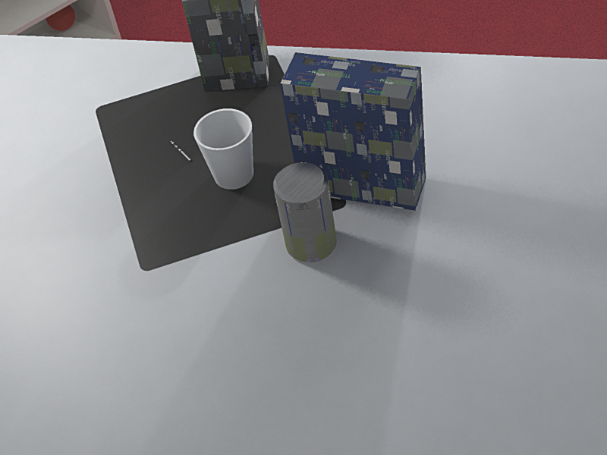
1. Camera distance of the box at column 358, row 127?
Approx. 1.31 meters.
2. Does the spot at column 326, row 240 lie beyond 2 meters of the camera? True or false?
False.
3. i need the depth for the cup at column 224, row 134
Approx. 1.46 meters.
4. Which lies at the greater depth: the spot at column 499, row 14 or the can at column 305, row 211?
The spot at column 499, row 14.
